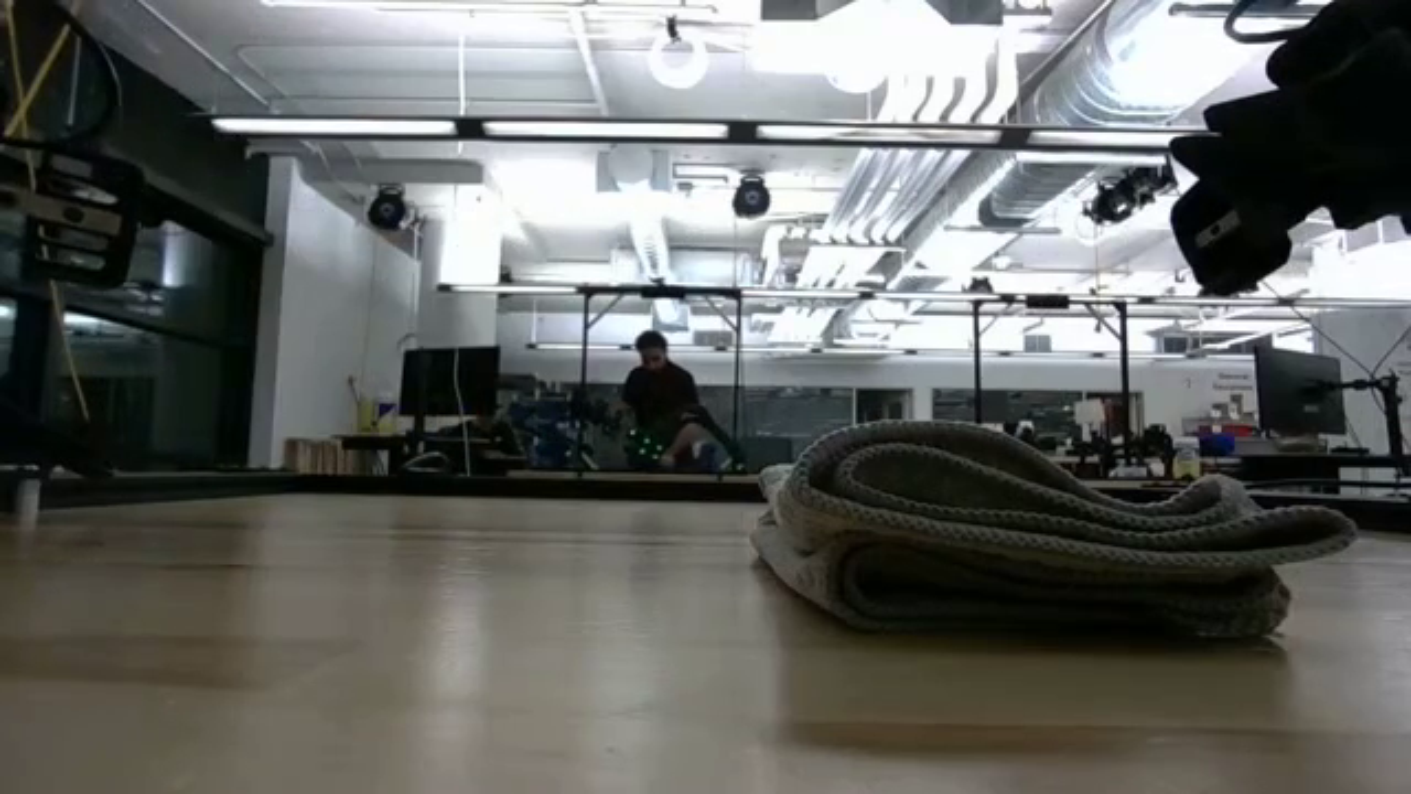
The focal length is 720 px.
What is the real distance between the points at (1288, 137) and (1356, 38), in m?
0.10
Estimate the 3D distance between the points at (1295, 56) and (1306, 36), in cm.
1.0
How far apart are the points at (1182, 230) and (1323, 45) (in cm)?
10.6
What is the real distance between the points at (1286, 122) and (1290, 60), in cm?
10.1
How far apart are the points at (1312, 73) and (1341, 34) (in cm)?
2.1
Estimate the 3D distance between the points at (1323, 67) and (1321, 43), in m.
0.01
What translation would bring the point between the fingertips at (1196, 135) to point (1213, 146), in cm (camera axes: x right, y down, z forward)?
1.7, 0.1, 1.2
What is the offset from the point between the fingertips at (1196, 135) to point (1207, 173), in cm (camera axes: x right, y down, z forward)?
1.2, 1.4, 1.0
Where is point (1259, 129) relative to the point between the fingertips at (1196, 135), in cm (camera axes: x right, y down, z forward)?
1.7, 0.3, -1.6
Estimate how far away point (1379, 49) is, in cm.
31.4
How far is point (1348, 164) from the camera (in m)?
0.32
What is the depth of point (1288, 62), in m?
0.38
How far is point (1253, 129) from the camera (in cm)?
31.7
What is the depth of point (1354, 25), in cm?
35.0
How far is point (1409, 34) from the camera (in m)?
0.34
